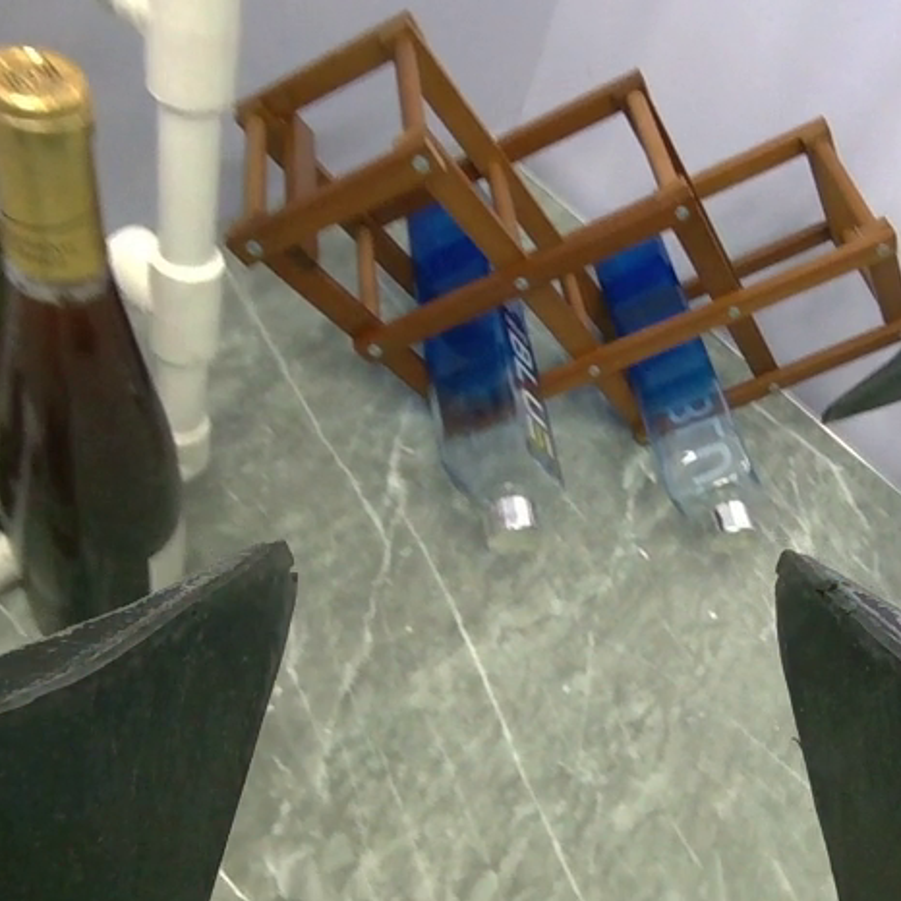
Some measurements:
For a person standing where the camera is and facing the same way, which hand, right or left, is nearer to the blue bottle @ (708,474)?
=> Right.
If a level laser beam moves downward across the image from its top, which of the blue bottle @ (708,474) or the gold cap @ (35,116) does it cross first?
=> The gold cap.
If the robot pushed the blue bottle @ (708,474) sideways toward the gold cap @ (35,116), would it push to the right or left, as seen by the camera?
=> Left.
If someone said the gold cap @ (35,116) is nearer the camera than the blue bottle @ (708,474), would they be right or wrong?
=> Right.
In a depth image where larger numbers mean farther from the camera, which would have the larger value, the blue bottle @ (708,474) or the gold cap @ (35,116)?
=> The blue bottle.
